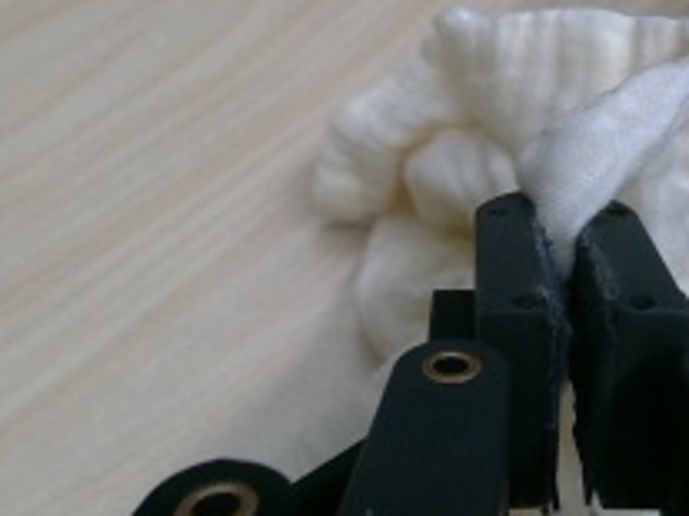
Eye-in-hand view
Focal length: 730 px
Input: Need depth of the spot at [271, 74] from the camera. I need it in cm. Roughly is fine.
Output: ~24 cm.
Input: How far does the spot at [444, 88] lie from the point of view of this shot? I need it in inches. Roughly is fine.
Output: ~7 in.
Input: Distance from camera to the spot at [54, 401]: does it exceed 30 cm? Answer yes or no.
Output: No.
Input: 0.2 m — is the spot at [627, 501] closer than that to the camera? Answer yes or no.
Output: Yes.
